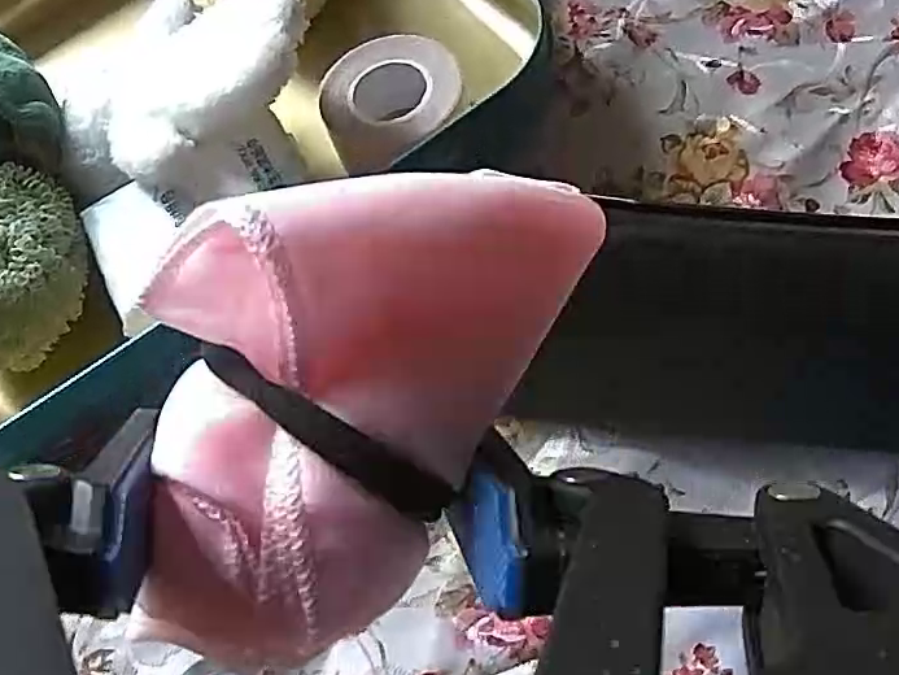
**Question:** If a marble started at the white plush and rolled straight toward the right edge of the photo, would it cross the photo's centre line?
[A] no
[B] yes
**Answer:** [B] yes

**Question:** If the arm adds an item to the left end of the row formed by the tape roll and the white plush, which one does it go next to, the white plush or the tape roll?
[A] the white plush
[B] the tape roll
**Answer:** [A] the white plush

